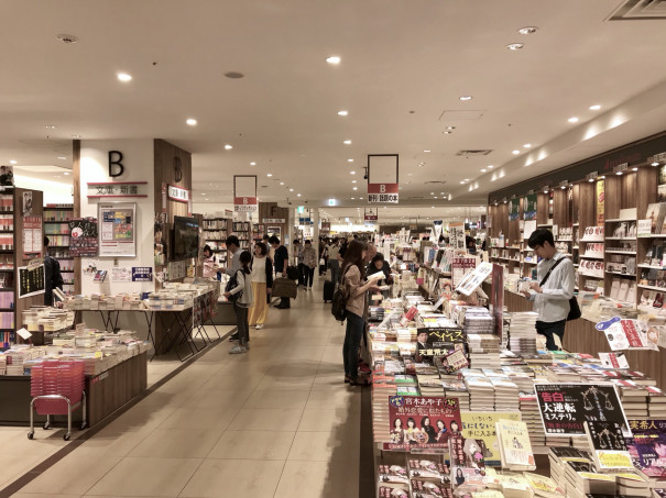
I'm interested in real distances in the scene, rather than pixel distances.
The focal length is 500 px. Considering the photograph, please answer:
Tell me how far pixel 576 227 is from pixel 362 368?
19.3ft

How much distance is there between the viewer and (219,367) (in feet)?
21.9

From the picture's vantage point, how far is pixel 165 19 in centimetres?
365

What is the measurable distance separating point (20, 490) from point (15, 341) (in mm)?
4585

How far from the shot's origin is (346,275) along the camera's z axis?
5539 mm

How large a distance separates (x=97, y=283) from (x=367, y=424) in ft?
17.1

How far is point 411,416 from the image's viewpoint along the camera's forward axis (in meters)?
2.35

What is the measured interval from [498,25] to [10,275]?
23.5 ft

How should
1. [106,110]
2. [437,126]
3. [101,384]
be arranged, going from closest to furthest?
1. [101,384]
2. [106,110]
3. [437,126]

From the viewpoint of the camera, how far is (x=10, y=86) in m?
5.25

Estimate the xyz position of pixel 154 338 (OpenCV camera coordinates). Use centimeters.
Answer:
(-265, 133, 749)

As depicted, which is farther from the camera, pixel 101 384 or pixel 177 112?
pixel 177 112

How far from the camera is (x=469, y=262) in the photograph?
464cm

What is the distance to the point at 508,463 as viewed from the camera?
2.08 metres

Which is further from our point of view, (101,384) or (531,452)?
(101,384)

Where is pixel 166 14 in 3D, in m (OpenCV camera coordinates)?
(-1.18, -1.67, 3.58)

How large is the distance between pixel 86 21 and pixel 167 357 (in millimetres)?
4866

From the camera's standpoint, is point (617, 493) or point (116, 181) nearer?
point (617, 493)

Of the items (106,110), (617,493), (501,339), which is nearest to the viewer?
(617,493)

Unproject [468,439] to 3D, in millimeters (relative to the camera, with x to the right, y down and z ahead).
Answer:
(599, 843, 2229)

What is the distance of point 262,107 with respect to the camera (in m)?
6.15

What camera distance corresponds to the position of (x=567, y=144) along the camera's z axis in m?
8.03

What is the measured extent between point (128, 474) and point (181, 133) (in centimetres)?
526
